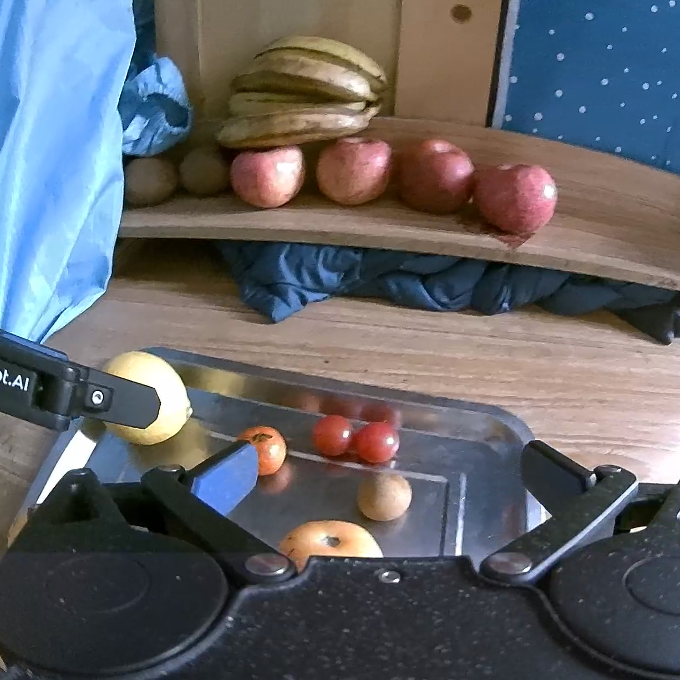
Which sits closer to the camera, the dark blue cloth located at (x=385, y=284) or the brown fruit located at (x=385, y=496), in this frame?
the brown fruit
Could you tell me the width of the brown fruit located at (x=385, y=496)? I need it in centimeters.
2.9 centimeters
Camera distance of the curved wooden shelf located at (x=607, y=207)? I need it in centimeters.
37.5 centimeters
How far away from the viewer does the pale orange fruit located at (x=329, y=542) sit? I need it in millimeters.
165 millimeters
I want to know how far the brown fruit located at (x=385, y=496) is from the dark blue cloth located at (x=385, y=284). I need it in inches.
7.7 inches
